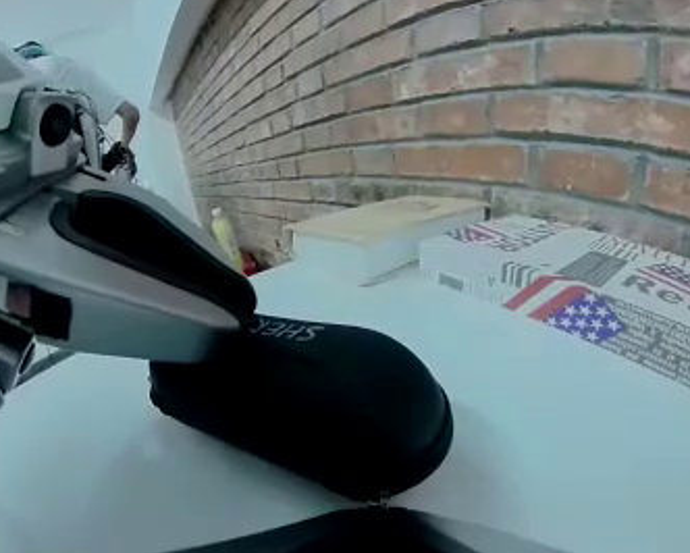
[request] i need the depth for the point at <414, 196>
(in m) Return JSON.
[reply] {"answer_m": 0.479}
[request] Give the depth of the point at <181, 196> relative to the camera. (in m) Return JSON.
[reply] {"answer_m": 2.183}
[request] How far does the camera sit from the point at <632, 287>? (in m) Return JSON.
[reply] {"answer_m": 0.168}
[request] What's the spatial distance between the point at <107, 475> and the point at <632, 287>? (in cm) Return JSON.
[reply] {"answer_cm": 35.9}
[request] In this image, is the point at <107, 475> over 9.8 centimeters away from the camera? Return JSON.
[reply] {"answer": true}
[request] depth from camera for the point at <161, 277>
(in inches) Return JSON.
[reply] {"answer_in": 4.5}
